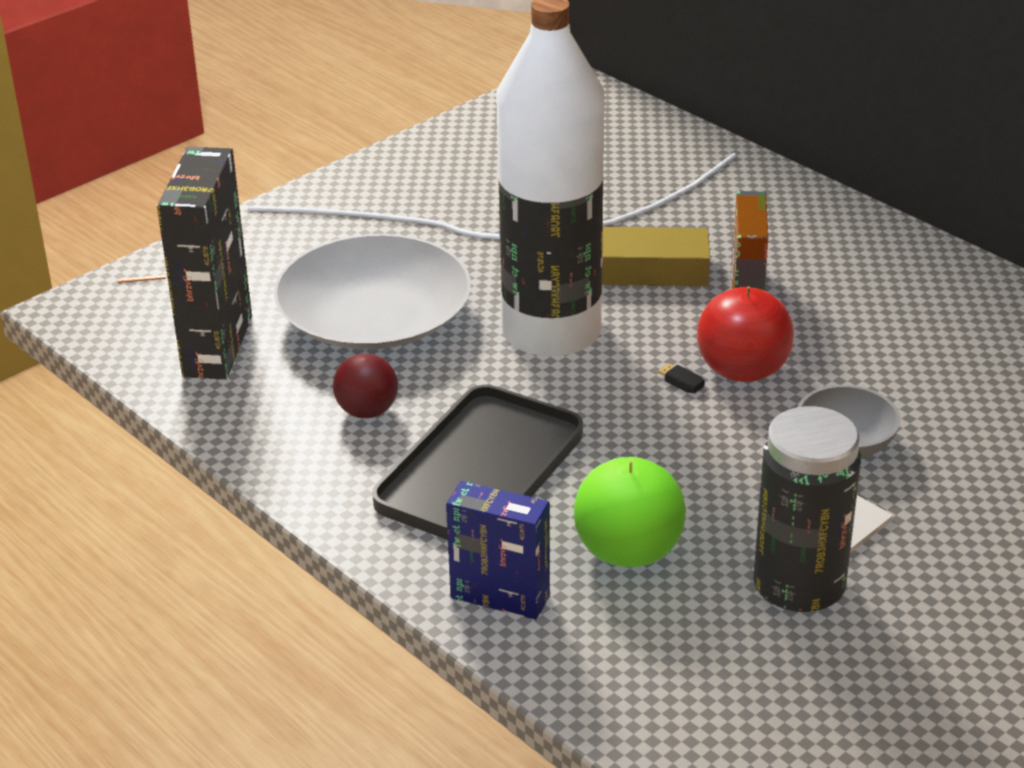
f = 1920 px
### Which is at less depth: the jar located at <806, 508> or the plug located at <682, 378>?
the jar

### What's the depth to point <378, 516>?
1.50 metres

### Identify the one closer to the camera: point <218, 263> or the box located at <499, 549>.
the box located at <499, 549>

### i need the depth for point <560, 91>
1.53 metres

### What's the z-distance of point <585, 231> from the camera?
1.60 metres

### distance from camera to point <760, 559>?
1.39 metres

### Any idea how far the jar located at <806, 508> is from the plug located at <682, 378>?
0.30 metres

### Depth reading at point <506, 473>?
1.53 metres

